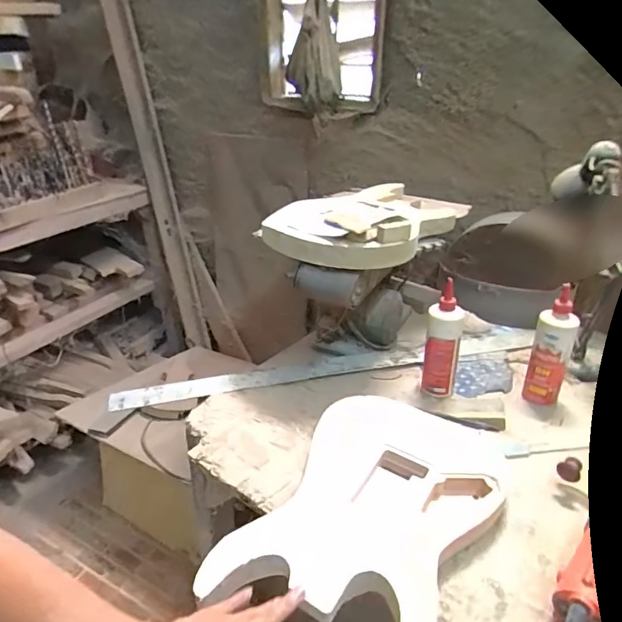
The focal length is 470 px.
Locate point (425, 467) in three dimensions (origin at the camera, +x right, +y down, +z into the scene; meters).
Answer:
(0.173, 0.238, 0.716)

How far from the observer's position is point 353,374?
1.01 m

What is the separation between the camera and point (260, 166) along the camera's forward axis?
1.57m

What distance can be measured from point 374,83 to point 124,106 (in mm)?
814

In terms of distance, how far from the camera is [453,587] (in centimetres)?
60.0

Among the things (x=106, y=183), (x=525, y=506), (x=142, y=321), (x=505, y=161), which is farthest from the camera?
(x=142, y=321)

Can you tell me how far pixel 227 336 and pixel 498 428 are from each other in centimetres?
124.2

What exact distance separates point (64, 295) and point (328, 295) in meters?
1.21

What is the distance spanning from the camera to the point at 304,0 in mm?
1262

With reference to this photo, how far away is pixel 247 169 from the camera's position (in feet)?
5.24

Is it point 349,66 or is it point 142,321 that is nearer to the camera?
point 349,66

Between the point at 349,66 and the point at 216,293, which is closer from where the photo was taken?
the point at 349,66

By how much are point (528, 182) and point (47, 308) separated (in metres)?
1.57

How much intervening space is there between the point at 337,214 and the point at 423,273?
0.58 metres

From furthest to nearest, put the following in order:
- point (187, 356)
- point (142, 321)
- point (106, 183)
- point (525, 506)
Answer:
point (142, 321) → point (187, 356) → point (106, 183) → point (525, 506)

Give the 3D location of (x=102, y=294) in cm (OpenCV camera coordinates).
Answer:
(-77.4, -6.2, 175.5)

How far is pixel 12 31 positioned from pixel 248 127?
0.66 meters

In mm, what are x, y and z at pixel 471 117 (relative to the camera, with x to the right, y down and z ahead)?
(425, -511, 1250)

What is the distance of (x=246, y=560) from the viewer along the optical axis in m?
0.59

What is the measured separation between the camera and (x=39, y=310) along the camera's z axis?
63.23 inches

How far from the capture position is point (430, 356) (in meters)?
0.92

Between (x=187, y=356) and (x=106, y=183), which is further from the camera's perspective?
(x=187, y=356)

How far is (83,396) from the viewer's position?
1.58 meters
